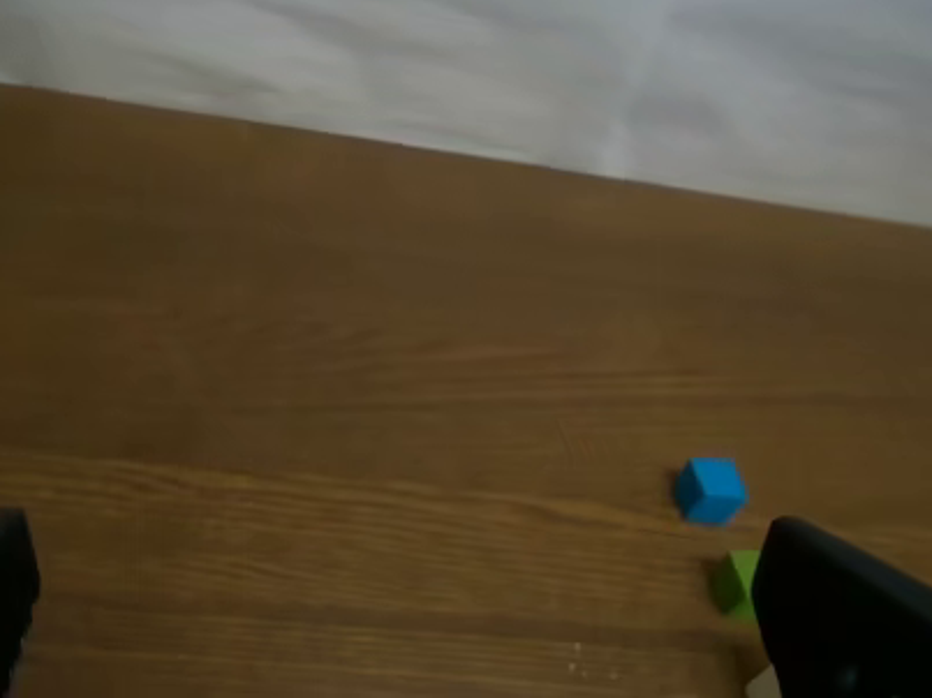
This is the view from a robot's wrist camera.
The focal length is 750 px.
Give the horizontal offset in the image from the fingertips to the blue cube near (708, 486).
166 mm right
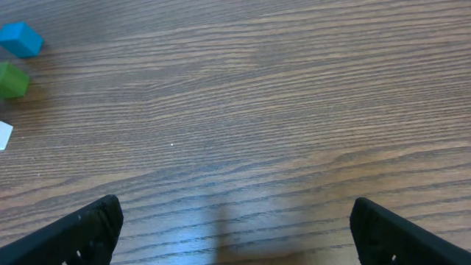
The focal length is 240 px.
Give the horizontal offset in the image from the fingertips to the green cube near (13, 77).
237 mm left
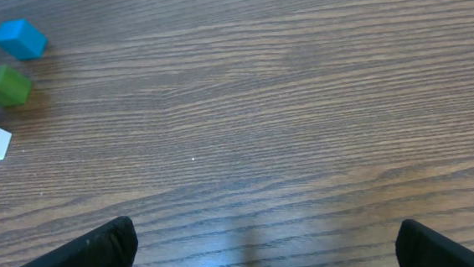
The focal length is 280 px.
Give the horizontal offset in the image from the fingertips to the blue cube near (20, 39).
248 mm left
